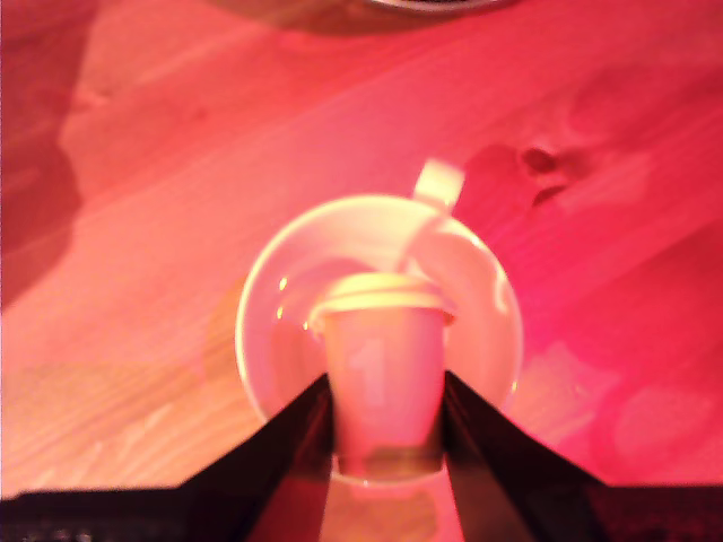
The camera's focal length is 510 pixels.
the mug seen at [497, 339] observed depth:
15.1 cm
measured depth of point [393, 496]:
21.1 cm
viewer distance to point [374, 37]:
25.7 cm
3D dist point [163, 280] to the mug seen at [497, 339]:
14.7 cm
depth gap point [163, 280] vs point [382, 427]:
11.8 cm
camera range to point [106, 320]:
22.0 cm
